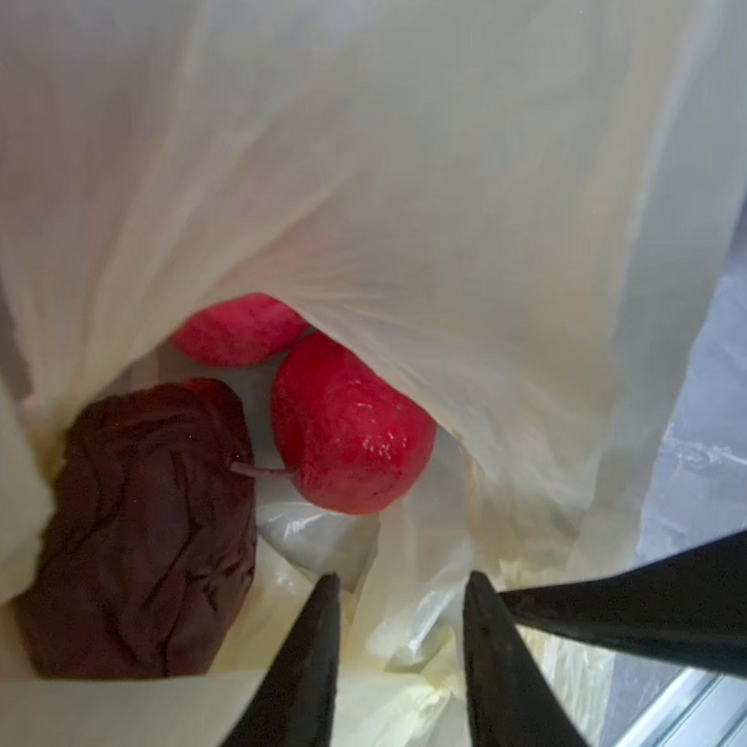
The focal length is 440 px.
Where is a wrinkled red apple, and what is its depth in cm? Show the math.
Location: (356, 435)
Opposite edges: (271, 399), (422, 471)
Size in the image = √((422 - 271)² + (471 - 399)²) = 167 px
True size ≈ 5.8 cm
Depth = focal length × true size / size in the image = 440 × 5.8 / 167 = 15.3 cm
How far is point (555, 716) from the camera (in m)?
0.06
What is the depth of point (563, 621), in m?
0.11
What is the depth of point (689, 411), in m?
0.25
